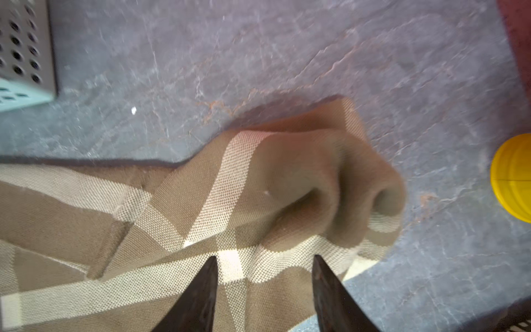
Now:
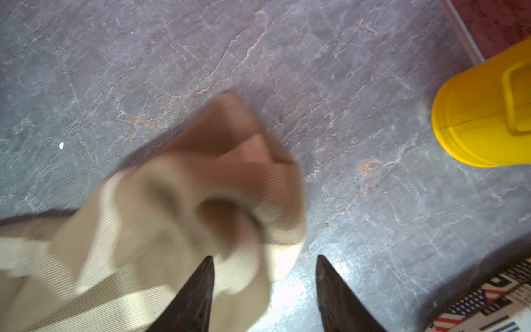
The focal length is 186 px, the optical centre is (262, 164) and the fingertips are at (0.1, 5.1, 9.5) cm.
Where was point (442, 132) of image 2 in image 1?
[501, 183]
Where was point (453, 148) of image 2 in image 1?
[507, 200]
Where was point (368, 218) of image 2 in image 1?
[418, 245]
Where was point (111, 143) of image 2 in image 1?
[185, 119]
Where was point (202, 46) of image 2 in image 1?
[290, 48]
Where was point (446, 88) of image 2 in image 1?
[511, 144]
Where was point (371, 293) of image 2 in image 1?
[408, 314]
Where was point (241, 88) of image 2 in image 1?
[321, 98]
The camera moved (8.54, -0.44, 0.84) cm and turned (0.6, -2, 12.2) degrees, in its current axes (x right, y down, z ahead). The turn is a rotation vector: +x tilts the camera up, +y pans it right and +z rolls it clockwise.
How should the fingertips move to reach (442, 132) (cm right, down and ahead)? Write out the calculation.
Same point in image 1: (501, 183)
Lens distortion: small
Corrected for the turn = (501, 183) rotated by (-0.6, 2, -12.2) degrees = (518, 132)
Disparity in x = 518 - 442 = 76 px
Pixels from centre = 518 - 262 = 256 px
Depth = (focal length * move right - pixels from centre * move ahead) / disparity = (186 * 8.54 - 256 * 0.84) / 76 = (1588.44 - 215.04) / 76 = 1373.4 / 76 = 18.1 cm
Right of the camera ≈ 17.6 cm
Down from the camera ≈ -2.9 cm
From the fingertips = (right, down, depth) - fingertips = (17.6, -2.9, 18.1) - (0.1, 5.1, 9.5) = (17.5, -8.0, 8.6) cm
Would the fingertips close on that exact spot? no
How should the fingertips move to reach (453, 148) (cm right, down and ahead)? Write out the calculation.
Same point in image 1: (507, 200)
Lens distortion: small
Corrected for the turn = (507, 200) rotated by (-0.6, 2, -12.2) degrees = (528, 148)
Disparity in x = 528 - 453 = 75 px
Pixels from centre = 528 - 262 = 266 px
Depth = (focal length * move right - pixels from centre * move ahead) / disparity = (186 * 8.54 - 266 * 0.84) / 75 = (1588.44 - 223.44) / 75 = 1365 / 75 = 18.2 cm
Right of the camera ≈ 18.7 cm
Down from the camera ≈ -1.4 cm
From the fingertips = (right, down, depth) - fingertips = (18.7, -1.4, 18.2) - (0.1, 5.1, 9.5) = (18.6, -6.5, 8.7) cm
Would the fingertips close on that exact spot? no
